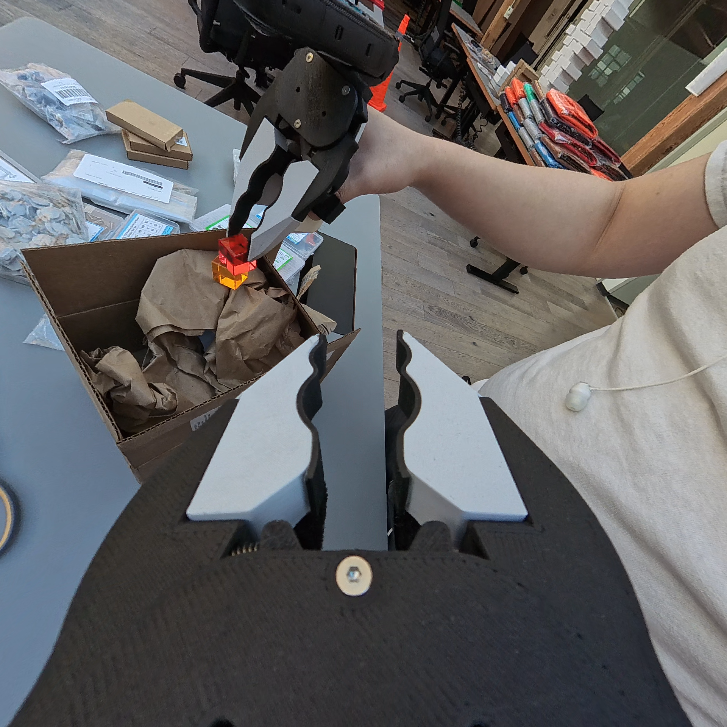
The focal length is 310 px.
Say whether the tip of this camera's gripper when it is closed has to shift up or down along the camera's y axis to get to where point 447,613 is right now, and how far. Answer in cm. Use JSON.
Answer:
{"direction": "down", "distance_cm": 5.2}

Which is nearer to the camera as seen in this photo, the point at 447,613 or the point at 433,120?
the point at 447,613

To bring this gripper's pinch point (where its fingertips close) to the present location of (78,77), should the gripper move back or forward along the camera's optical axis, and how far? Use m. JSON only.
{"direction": "forward", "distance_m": 0.403}

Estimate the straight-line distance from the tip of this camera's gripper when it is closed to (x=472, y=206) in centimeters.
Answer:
25.8

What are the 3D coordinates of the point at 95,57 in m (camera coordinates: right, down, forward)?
(-0.528, -0.602, 0.600)

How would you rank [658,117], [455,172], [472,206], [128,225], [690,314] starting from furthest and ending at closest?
[658,117] > [128,225] > [472,206] > [455,172] > [690,314]

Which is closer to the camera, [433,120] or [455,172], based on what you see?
[455,172]

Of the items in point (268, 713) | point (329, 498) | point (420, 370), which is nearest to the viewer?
point (268, 713)

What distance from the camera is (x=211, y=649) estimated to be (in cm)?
4.3

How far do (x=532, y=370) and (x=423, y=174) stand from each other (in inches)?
9.15

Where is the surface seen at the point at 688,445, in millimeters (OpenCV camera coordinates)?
(207, 52, 194)

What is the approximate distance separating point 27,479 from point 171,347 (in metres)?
0.180

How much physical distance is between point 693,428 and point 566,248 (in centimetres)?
22.6

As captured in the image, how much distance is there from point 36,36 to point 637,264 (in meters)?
1.043

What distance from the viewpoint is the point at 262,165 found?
0.826ft

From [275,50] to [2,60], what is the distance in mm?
1640

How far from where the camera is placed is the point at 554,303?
2.977 meters

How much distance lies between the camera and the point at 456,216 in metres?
0.345

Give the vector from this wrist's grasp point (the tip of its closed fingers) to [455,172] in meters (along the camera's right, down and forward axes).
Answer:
(0.093, -0.177, 0.152)

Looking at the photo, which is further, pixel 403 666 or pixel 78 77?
pixel 78 77

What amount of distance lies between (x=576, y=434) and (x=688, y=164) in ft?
0.920

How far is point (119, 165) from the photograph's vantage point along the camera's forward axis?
0.477m

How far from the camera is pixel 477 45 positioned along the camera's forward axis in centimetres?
352.0

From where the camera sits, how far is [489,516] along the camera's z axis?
0.063 m

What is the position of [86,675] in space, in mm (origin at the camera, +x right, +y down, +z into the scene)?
(-38, 43, 42)

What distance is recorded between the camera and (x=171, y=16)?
2248mm

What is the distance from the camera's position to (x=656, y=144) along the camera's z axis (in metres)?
2.372
